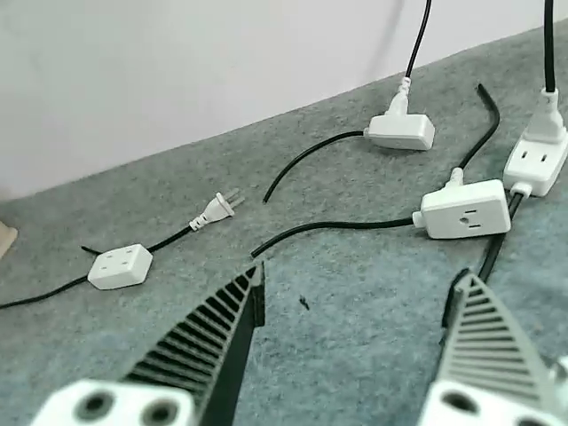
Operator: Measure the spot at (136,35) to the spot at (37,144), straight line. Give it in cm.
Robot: 18.4
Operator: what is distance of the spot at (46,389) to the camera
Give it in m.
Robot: 0.269
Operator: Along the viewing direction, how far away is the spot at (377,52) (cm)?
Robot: 43.8
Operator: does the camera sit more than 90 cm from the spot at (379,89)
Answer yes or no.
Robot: no
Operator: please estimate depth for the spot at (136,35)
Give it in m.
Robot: 0.407
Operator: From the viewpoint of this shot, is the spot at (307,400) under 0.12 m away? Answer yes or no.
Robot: no
